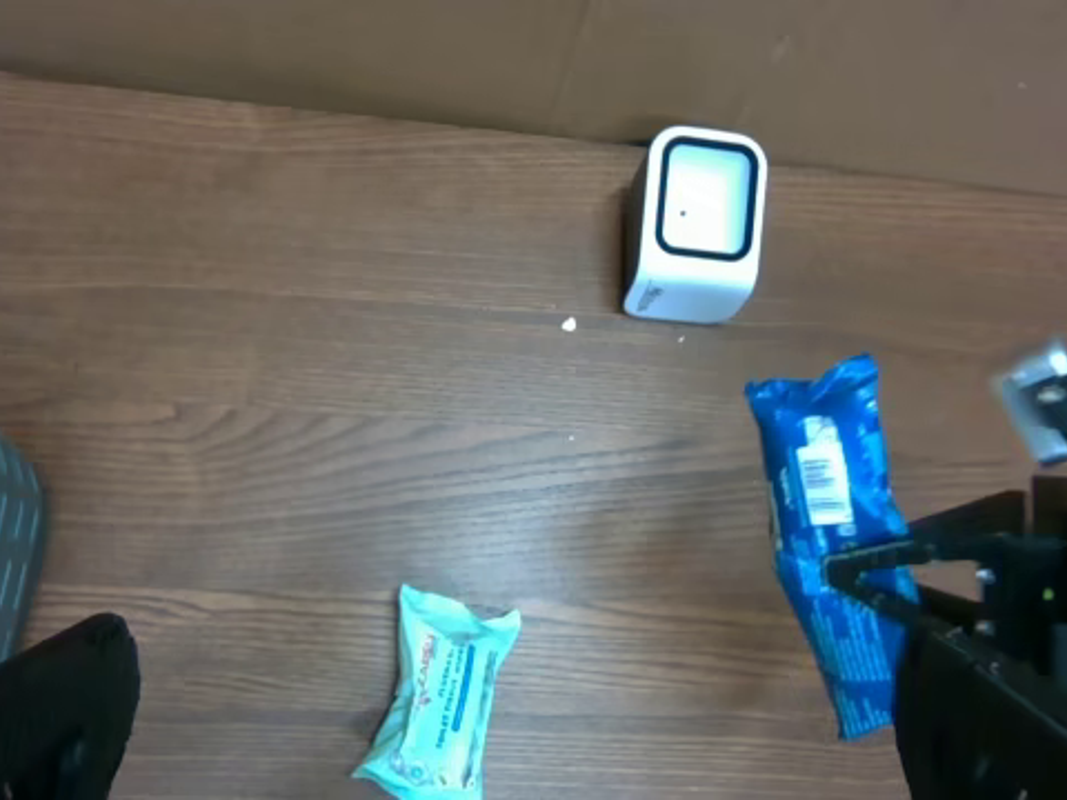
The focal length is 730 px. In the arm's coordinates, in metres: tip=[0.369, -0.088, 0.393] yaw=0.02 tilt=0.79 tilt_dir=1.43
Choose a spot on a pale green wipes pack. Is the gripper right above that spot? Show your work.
Pale green wipes pack: pixel (423, 763)
Going straight down, the gripper lands at: (401, 642)
Error right in the image: about 0.016 m
Error up in the image: about -0.067 m
Image right, in the arm's axes = (cos(yaw), sin(yaw)) = (cos(0.02), sin(0.02)) = (1.000, 0.020)
Image up, in the arm's axes = (-sin(yaw), cos(yaw)) = (-0.020, 1.000)
Move = error right * image right + error up * image up = 0.016 * (1.000, 0.020) + (-0.067) * (-0.020, 1.000) = (0.017, -0.067) m
New position = tip + move = (0.369, -0.088) + (0.017, -0.067) = (0.386, -0.155) m
Length of the move = sqrt(0.017^2 + (-0.067)^2) = 0.069 m
Lined up (within 0.02 m)? 0.069 >= 0.02, so no
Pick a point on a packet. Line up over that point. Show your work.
Packet: pixel (819, 414)
Going straight down, the gripper lands at: (401, 642)
Error right in the image: about 0.169 m
Error up in the image: about 0.098 m
Image right, in the arm's axes = (cos(yaw), sin(yaw)) = (cos(0.02), sin(0.02)) = (1.000, 0.020)
Image up, in the arm's axes = (-sin(yaw), cos(yaw)) = (-0.020, 1.000)
Move = error right * image right + error up * image up = 0.169 * (1.000, 0.020) + 0.098 * (-0.020, 1.000) = (0.167, 0.101) m
New position = tip + move = (0.369, -0.088) + (0.167, 0.101) = (0.536, 0.013) m
Length of the move = sqrt(0.167^2 + 0.101^2) = 0.195 m
Lined up to begin with (within 0.02 m)? 0.195 >= 0.02, so no
